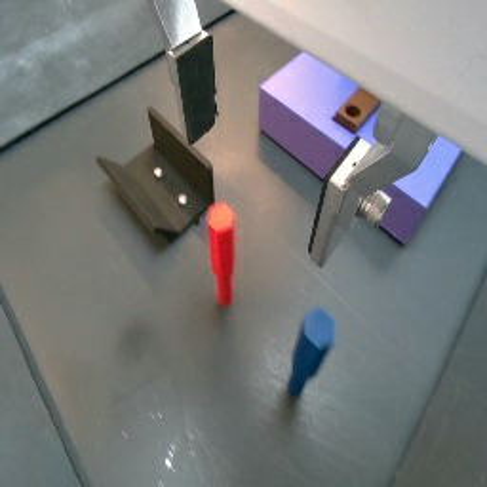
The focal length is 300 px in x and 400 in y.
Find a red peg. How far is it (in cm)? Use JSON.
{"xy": [221, 219], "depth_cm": 23.6}
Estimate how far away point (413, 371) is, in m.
0.28
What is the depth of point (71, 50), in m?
0.46
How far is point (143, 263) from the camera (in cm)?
33.6
